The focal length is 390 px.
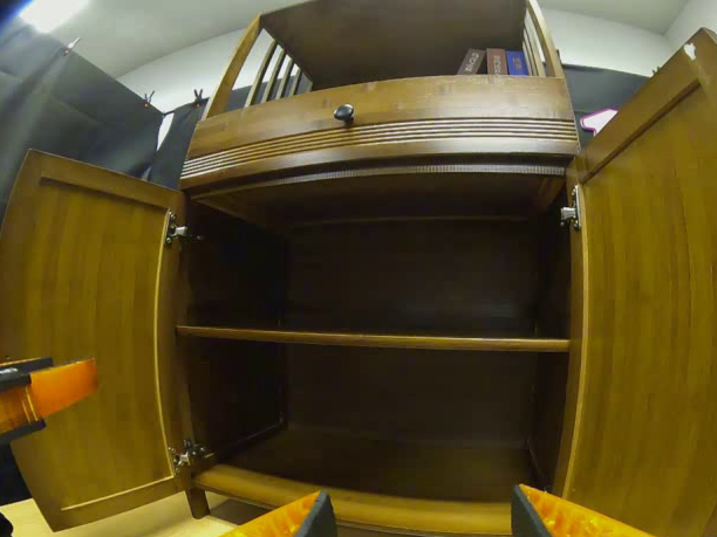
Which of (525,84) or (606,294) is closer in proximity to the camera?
(606,294)

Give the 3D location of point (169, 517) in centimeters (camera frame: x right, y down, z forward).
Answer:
(-37.9, 48.7, 47.7)

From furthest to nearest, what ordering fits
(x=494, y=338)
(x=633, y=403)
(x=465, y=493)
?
(x=465, y=493), (x=494, y=338), (x=633, y=403)

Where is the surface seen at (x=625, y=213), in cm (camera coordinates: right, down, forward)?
(21.4, -6.0, 24.9)

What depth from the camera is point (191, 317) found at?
0.58 meters

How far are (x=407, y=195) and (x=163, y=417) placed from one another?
55.2cm

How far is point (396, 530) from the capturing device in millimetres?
404

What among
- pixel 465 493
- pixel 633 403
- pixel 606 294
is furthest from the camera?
pixel 465 493

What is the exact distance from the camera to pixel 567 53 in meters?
1.01

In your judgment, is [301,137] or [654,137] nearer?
[654,137]

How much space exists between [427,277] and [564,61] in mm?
1073

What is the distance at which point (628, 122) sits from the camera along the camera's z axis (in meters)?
0.22

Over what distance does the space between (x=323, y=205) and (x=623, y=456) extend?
581mm

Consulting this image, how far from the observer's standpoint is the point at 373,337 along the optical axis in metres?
0.43

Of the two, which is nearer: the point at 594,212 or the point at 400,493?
the point at 594,212

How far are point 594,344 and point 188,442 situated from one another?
632 millimetres

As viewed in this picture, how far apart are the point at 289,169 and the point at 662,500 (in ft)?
1.87

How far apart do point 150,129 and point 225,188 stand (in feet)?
3.69

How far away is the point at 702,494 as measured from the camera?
9.7 centimetres

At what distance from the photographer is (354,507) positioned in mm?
459

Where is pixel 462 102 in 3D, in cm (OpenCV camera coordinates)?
(12.8, -26.0, 44.9)

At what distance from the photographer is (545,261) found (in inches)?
24.02

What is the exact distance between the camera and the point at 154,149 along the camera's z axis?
4.285 feet
